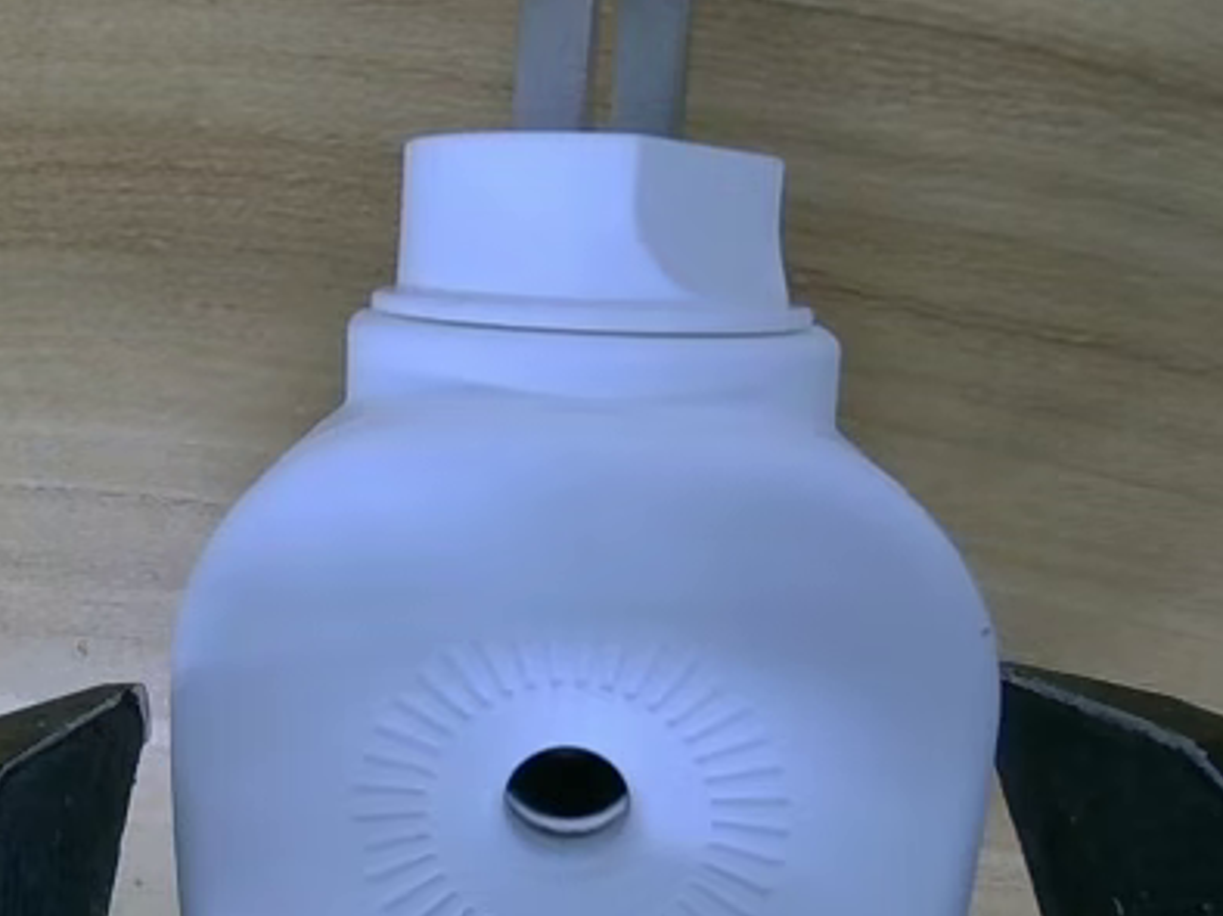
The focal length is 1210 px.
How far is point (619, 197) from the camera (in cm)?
8.0
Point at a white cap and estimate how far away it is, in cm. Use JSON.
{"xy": [597, 234], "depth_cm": 8.0}
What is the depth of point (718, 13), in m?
0.102
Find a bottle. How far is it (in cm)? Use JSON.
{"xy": [582, 678], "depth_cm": 7.9}
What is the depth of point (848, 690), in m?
0.080
